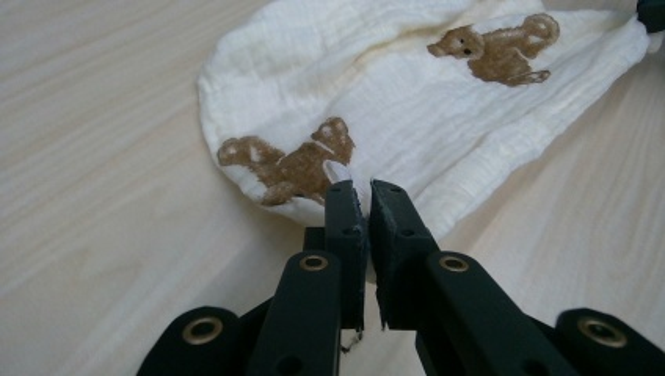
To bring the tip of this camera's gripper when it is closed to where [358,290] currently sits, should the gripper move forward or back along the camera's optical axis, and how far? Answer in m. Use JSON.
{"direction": "back", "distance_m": 0.034}

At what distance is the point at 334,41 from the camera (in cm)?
20.7

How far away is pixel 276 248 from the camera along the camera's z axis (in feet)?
0.48

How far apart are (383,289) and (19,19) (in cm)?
26.1

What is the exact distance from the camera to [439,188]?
6.01 inches

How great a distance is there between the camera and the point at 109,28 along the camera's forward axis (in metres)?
0.20

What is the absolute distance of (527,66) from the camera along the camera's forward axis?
0.21m

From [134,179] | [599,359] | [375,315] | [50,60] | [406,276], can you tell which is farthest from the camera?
[50,60]

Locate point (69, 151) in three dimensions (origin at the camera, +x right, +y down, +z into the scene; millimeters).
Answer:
(-125, -17, 161)

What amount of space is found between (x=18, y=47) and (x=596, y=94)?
1.076ft

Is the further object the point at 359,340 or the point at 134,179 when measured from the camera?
the point at 134,179

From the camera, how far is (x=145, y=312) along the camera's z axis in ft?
0.43

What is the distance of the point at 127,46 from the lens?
0.20 metres

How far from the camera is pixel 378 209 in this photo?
0.317ft

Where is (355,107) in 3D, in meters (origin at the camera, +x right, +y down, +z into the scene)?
(0.013, -0.044, 0.186)

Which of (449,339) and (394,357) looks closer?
(449,339)

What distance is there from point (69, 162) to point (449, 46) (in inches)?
8.76

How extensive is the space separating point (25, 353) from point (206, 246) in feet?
0.23

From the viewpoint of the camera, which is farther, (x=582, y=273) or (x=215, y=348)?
(x=582, y=273)

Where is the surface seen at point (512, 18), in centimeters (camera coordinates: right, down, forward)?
(12.5, -11.7, 23.3)

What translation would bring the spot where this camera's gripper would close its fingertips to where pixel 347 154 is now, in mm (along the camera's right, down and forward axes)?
(-3, -23, 55)

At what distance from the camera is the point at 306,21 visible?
210mm

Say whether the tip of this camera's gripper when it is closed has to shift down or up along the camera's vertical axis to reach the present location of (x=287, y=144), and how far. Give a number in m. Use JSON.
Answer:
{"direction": "up", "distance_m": 0.028}

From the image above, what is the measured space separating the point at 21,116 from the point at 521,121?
255mm

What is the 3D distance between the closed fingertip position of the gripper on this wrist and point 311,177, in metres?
0.04

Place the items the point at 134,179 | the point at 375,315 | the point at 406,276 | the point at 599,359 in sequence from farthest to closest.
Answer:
the point at 134,179 → the point at 375,315 → the point at 406,276 → the point at 599,359

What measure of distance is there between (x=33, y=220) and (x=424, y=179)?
17.4 centimetres
